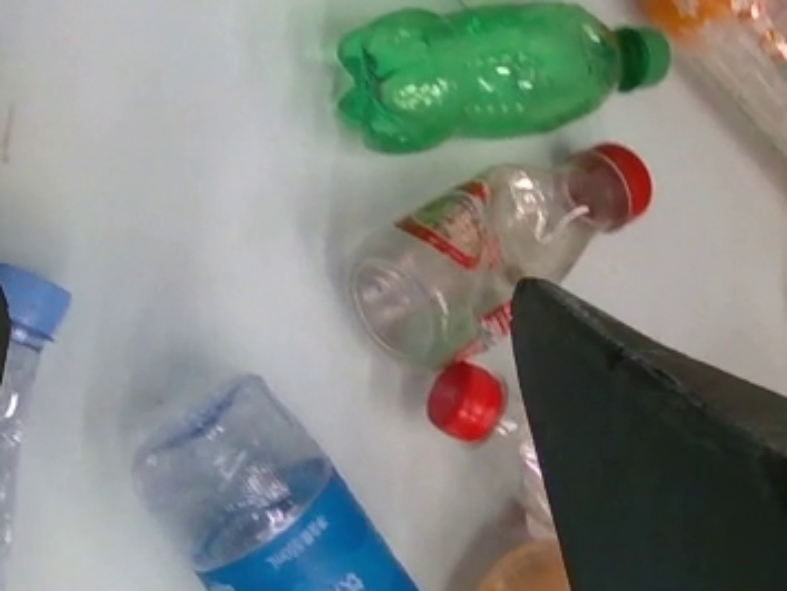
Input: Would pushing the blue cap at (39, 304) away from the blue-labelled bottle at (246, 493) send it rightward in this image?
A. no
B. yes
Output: A.
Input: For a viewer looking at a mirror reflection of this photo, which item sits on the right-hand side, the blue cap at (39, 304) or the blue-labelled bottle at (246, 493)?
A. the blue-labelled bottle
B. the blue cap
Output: B.
